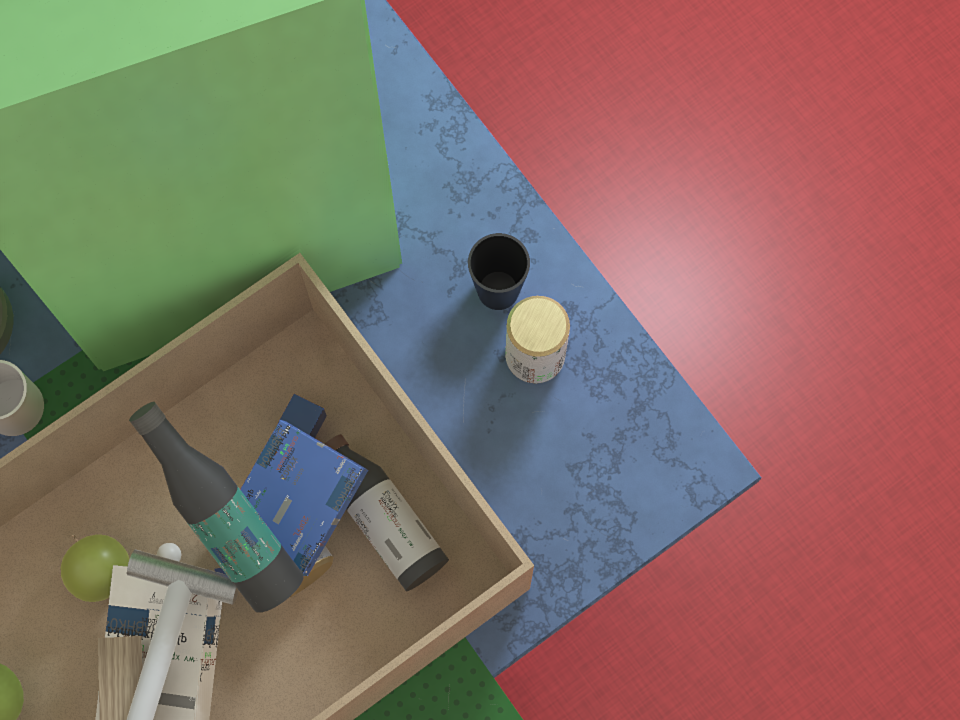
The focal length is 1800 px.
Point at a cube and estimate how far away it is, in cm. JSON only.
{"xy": [304, 415], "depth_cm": 193.7}
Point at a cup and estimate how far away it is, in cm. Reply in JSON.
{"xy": [498, 269], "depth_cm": 200.9}
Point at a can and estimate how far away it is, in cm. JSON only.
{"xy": [536, 339], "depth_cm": 187.3}
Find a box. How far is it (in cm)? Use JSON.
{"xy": [301, 491], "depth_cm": 184.2}
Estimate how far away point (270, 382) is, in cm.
198.4
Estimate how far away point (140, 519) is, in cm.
194.5
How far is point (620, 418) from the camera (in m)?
1.98
